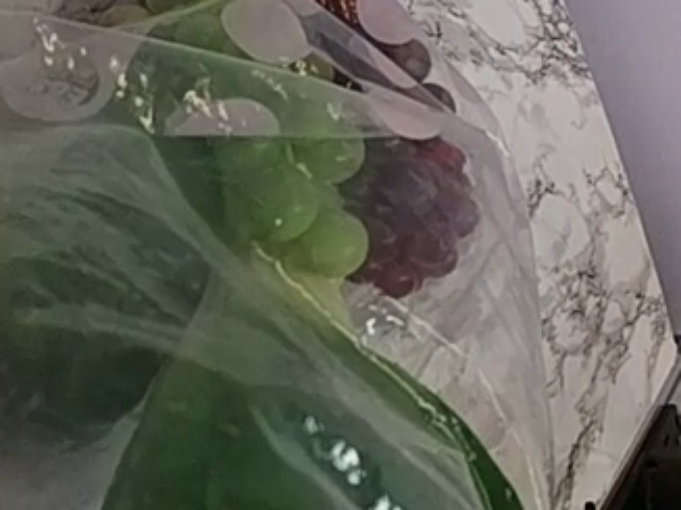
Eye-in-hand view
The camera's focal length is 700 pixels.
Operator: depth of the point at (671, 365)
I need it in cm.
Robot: ~58.9 cm
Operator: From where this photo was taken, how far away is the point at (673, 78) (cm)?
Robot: ~56.8 cm
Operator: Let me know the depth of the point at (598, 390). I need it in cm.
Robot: ~46.9 cm
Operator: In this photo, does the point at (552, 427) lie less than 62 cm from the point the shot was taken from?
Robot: Yes
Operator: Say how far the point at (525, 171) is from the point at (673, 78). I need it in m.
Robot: ~0.235 m
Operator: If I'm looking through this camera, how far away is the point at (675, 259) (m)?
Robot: ~0.616 m
